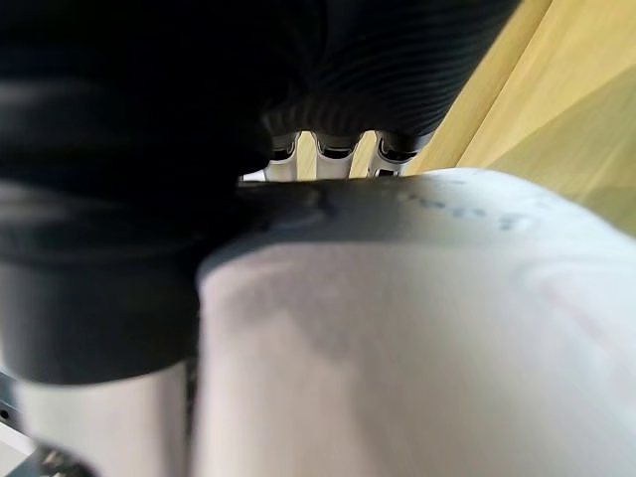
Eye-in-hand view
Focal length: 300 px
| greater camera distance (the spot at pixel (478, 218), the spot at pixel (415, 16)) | the spot at pixel (478, 218) |
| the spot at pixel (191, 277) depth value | 6 cm |
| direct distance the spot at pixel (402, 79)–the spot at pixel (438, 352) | 5 cm |
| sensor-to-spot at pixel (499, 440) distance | 4 cm |
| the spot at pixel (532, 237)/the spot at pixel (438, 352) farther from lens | the spot at pixel (532, 237) |
